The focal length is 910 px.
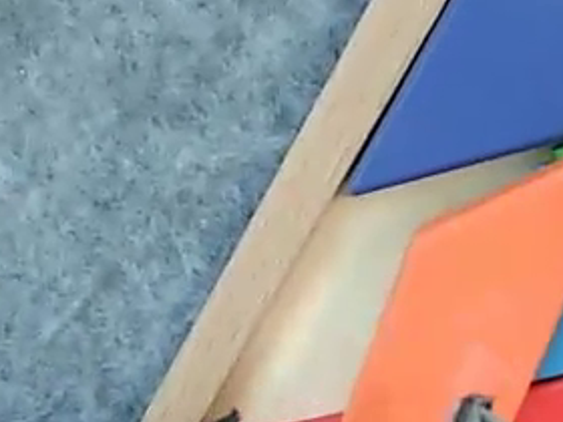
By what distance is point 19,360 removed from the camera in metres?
0.172

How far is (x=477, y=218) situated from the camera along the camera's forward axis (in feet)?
0.452

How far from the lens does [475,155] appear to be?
144 millimetres

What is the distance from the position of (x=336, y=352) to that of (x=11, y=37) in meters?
0.079

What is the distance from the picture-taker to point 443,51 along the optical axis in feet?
0.468

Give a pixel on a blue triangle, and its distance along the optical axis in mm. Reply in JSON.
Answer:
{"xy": [555, 39], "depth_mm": 140}

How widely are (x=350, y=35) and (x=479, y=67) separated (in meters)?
0.023

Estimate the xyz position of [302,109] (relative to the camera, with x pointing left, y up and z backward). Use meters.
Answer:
(-0.004, 0.017, -0.156)

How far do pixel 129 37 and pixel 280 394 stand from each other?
68 mm

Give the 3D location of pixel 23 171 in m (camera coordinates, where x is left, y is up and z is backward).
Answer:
(0.046, 0.007, -0.165)

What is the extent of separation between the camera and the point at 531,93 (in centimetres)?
14.1

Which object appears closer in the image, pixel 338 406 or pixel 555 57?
pixel 555 57

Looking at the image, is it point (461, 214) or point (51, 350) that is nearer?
point (461, 214)

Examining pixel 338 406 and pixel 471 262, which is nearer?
pixel 471 262

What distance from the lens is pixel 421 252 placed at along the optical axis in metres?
0.140

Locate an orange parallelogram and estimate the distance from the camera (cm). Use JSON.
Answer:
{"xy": [473, 310], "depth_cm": 14.0}

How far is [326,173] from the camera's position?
0.494 ft

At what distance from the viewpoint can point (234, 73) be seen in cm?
15.7

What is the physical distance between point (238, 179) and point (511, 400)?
59 mm
